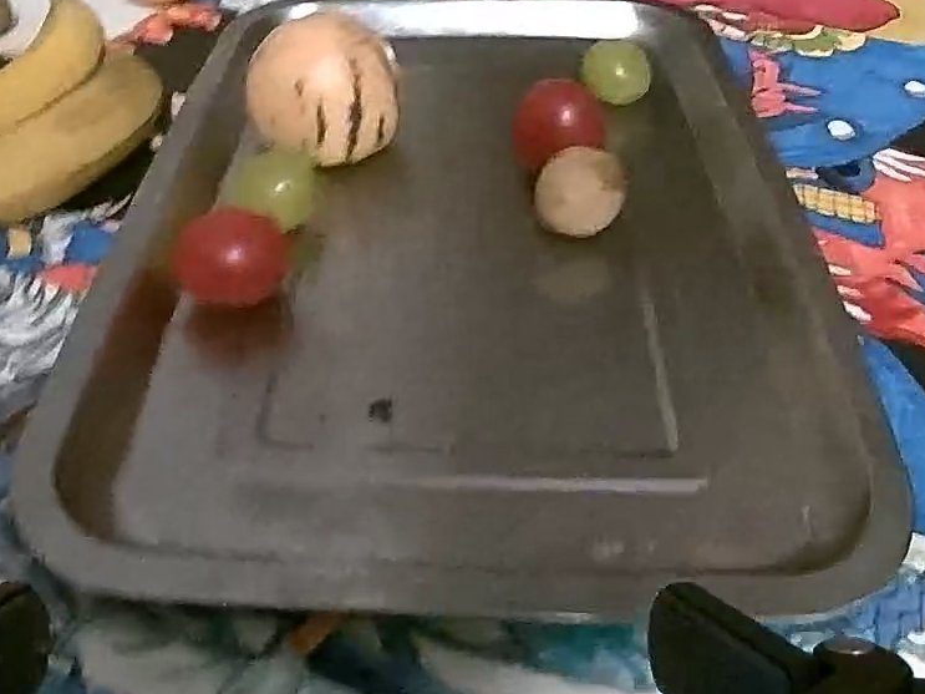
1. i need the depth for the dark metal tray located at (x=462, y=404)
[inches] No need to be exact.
9 in.
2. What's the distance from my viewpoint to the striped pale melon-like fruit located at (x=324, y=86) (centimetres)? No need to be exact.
29 cm.
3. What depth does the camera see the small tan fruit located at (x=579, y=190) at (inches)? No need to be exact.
10 in.
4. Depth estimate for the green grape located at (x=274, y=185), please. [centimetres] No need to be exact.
28 cm.
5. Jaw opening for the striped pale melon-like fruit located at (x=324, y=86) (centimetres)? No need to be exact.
5 cm.
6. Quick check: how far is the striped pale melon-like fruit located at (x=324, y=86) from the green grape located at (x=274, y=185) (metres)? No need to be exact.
0.04 m.
